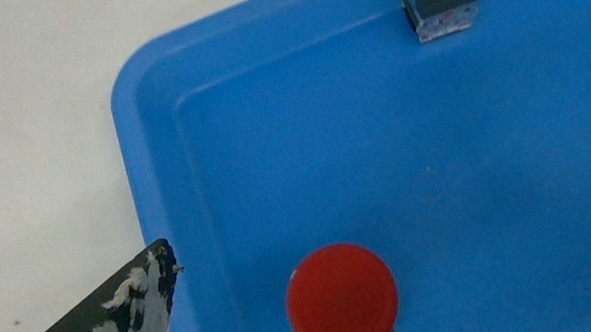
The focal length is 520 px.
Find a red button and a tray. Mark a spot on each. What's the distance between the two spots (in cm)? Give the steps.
Red button: at (342, 301), depth ≈ 17.4 cm
Tray: at (156, 127), depth ≈ 26.9 cm
Offset in the image plane ≈ 11.6 cm
Depth offset = 26.9 - 17.4 = 9.5 cm
Total distance = √(offset in the image plane² + depth offset²) = √(11.6² + 9.5²) = 15.0 cm
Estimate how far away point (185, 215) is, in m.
0.251
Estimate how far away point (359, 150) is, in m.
0.274
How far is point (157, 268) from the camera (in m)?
0.089
